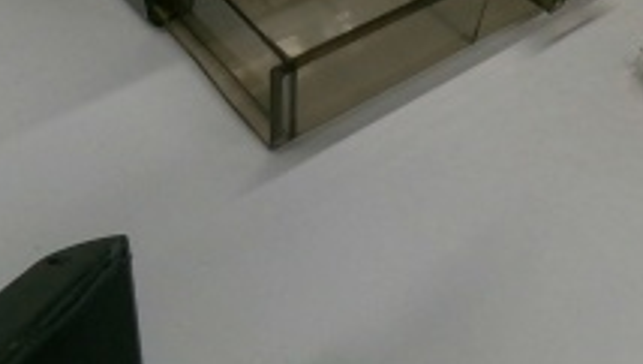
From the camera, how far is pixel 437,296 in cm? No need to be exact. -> Depth: 16 centimetres.
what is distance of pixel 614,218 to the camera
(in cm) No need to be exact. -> Approximately 17 centimetres.
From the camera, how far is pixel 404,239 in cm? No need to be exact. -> I'd say 17 centimetres.
